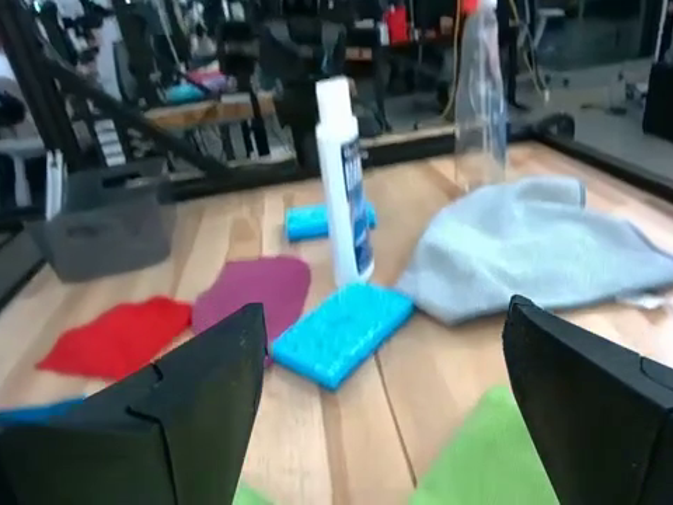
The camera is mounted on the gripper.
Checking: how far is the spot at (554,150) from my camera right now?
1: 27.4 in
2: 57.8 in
1
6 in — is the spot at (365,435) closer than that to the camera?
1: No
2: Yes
1
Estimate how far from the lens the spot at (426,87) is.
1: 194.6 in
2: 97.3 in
1
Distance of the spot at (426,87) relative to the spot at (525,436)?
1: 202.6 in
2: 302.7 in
1
